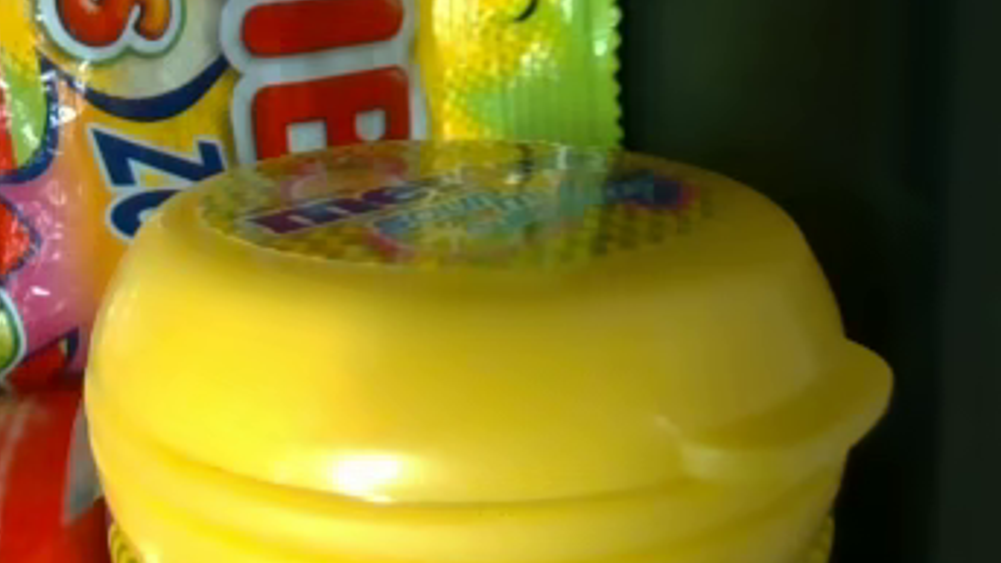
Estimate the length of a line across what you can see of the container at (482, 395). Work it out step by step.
True span ≈ 5.1 cm
Edge pixels: (109, 500), (830, 500)
Apparent span = 830 − 109 = 721 px
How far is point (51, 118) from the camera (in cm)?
10.9
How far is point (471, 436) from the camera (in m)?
0.057
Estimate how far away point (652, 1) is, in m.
0.124
